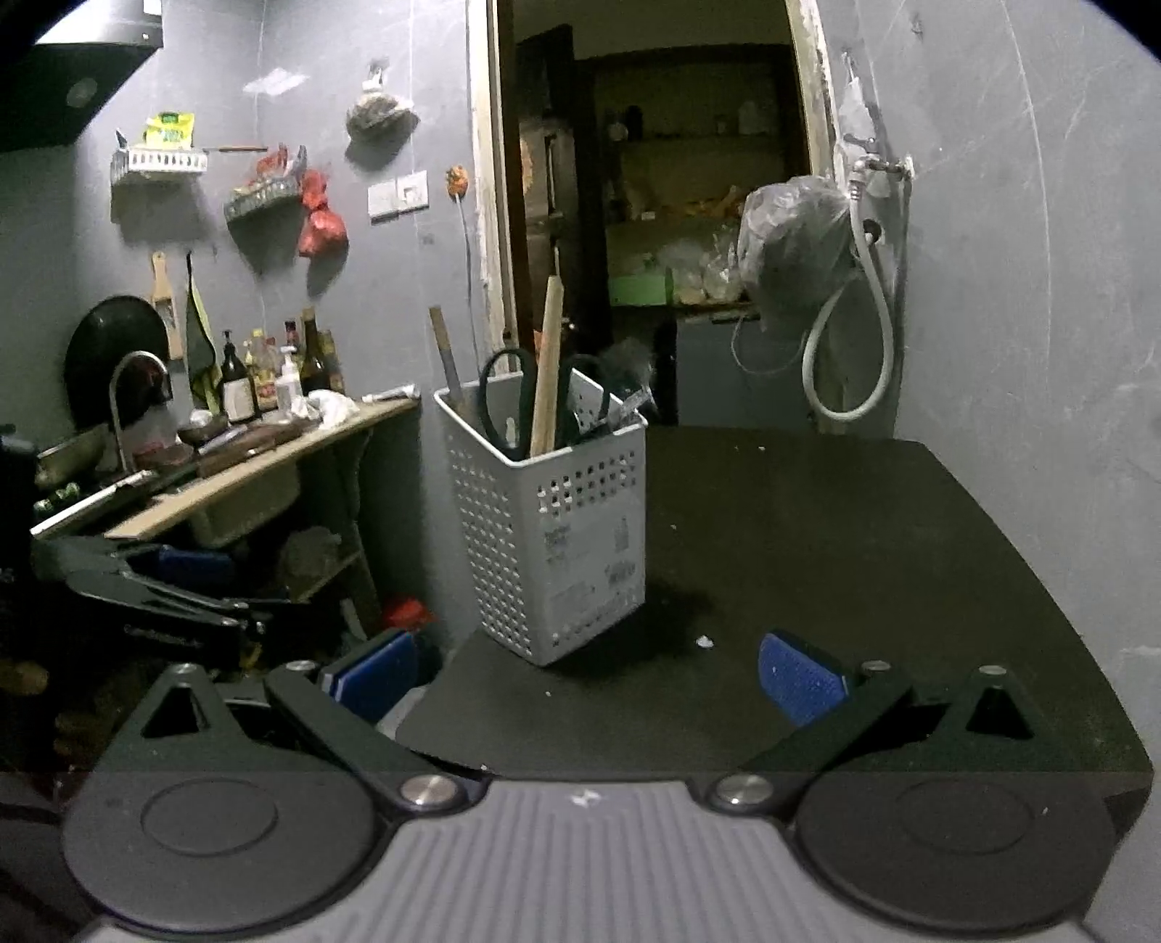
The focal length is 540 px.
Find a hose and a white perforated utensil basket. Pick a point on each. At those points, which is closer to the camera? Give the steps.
Hose: pixel (872, 400), depth ~ 91.5 cm
White perforated utensil basket: pixel (554, 528), depth ~ 32.1 cm
Compare the depths: 32.1 < 91.5
Closer: white perforated utensil basket
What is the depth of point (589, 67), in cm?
183.7
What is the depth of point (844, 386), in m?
1.003
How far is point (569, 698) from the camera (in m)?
0.321
